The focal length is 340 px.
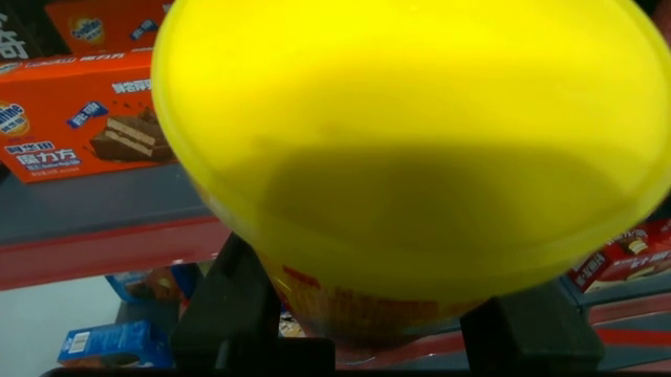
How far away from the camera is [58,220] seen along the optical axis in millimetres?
279

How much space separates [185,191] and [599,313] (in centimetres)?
76.7

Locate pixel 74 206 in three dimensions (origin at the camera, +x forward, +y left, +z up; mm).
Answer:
(288, 222, -7)

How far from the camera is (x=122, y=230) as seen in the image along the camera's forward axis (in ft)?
0.895

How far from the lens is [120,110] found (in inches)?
10.71

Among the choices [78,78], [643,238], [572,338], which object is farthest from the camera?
[643,238]

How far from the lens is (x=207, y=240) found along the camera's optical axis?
0.921 feet

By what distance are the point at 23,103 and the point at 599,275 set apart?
0.817 metres

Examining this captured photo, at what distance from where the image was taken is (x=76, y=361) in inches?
19.78

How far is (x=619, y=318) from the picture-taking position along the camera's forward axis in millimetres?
666

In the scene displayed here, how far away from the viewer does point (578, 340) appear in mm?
78

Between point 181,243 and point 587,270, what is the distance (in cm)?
68.6

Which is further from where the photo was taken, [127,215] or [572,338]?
[127,215]

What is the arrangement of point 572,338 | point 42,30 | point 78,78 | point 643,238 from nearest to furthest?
1. point 572,338
2. point 78,78
3. point 42,30
4. point 643,238

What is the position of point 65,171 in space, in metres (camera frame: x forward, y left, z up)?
(0.303, 0.243, 0.025)

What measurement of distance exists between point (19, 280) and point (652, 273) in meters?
0.942

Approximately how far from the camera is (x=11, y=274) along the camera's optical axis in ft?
0.883

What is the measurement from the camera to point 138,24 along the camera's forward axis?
0.384 m

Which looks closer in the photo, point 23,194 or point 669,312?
point 23,194

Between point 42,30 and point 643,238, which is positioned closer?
point 42,30

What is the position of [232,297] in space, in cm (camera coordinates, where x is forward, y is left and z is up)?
(8.8, 2.7, -2.6)

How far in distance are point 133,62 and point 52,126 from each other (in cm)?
9.1

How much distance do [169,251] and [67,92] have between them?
145 mm
